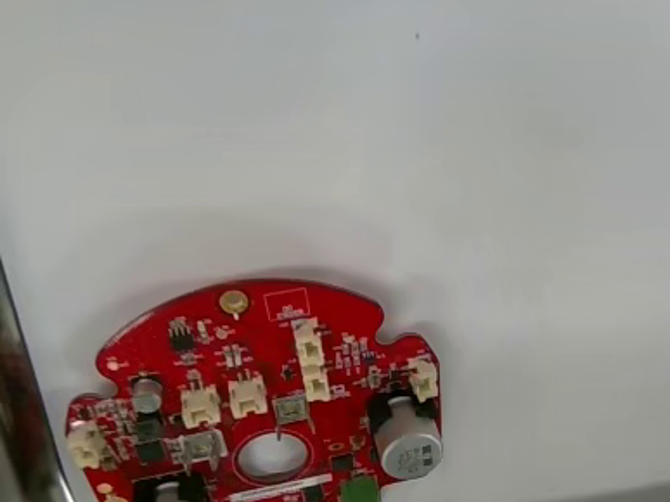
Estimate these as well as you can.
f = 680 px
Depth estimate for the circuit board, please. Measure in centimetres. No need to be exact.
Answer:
16 centimeters
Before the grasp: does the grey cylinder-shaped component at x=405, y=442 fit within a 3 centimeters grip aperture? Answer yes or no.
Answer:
yes
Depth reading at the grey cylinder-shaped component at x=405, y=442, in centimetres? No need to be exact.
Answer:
16 centimeters
